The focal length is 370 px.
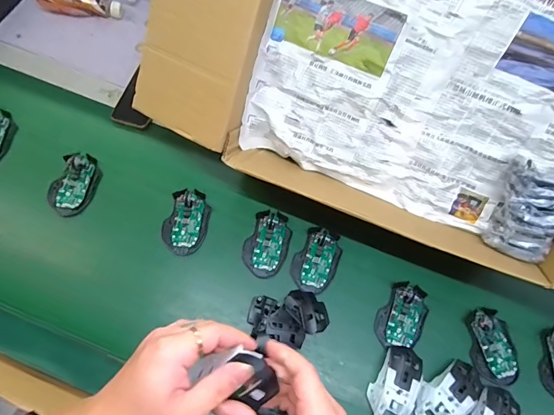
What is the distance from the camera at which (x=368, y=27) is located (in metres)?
0.519

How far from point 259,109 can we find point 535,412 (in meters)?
0.633

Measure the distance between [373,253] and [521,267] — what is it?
0.722 feet

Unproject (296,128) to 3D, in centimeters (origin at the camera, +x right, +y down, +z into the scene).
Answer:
(3.2, -12.4, 59.1)

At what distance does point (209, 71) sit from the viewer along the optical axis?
53.0cm

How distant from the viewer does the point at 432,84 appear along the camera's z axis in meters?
0.534

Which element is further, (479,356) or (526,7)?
(479,356)

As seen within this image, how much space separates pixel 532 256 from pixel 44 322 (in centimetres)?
75.6

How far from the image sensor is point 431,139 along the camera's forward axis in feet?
1.844

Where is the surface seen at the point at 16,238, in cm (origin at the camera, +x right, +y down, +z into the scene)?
(-43.3, 5.2, 63.0)

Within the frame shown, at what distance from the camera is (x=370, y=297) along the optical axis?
61.9 cm

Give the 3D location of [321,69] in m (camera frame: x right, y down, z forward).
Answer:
(0.066, -0.203, 0.550)

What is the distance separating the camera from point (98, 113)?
2.396 feet

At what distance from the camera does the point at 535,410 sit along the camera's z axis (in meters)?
0.556

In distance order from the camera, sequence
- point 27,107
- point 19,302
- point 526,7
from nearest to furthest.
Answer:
point 526,7
point 19,302
point 27,107

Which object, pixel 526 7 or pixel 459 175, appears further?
pixel 459 175

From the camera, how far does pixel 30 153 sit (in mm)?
679

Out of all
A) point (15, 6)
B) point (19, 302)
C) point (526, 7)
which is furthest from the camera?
point (15, 6)

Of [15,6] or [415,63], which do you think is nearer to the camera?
[415,63]

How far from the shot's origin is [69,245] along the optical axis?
2.080ft

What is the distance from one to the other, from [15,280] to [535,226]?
0.790 meters

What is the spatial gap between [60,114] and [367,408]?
2.436ft

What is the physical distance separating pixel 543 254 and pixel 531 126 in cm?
18.1
